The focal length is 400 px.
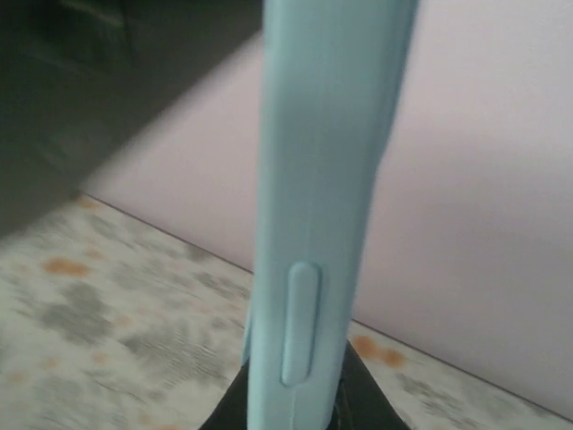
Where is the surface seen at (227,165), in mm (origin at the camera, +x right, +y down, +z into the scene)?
(-78, -66, 537)

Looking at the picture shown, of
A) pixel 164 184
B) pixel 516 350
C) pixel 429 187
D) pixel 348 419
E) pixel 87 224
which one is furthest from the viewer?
pixel 87 224

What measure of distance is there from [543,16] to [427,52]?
3.26 inches

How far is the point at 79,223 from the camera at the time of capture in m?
0.719

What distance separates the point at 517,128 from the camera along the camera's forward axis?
1.044 feet

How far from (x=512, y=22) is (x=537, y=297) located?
25.9 cm

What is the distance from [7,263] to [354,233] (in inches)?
29.35

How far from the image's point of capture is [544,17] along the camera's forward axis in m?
0.273

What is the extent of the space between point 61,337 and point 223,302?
0.710ft

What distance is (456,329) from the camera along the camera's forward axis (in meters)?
0.467

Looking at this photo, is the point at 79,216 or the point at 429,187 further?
the point at 79,216

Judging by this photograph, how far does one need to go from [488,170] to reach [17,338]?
23.68 inches

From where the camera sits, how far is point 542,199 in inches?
13.18

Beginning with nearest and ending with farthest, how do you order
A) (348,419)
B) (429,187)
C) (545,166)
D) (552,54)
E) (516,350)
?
1. (348,419)
2. (552,54)
3. (545,166)
4. (429,187)
5. (516,350)

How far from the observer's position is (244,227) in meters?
0.589

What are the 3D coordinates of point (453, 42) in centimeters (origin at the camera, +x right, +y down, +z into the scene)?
(13.3, -13.7, 31.2)

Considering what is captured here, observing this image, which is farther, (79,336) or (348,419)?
(79,336)

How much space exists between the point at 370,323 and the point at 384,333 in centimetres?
2.4

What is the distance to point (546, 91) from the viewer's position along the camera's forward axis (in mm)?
294

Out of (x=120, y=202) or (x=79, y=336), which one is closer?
(x=79, y=336)

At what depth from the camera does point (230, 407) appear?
0.204 ft

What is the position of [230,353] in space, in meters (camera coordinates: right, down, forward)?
(-0.072, 0.180, 0.513)

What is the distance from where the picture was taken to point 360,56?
0.043m
